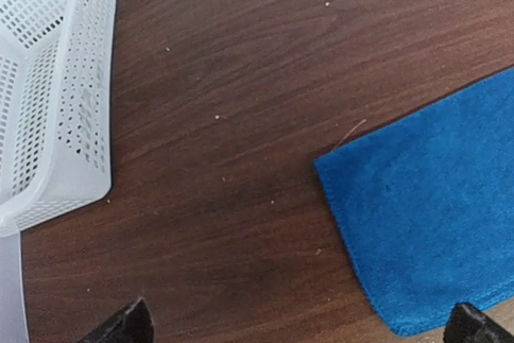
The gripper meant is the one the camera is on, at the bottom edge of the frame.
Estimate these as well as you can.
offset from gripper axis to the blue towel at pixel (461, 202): 110 millimeters right; 40 millimeters down
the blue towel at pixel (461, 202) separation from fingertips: 170 millimeters
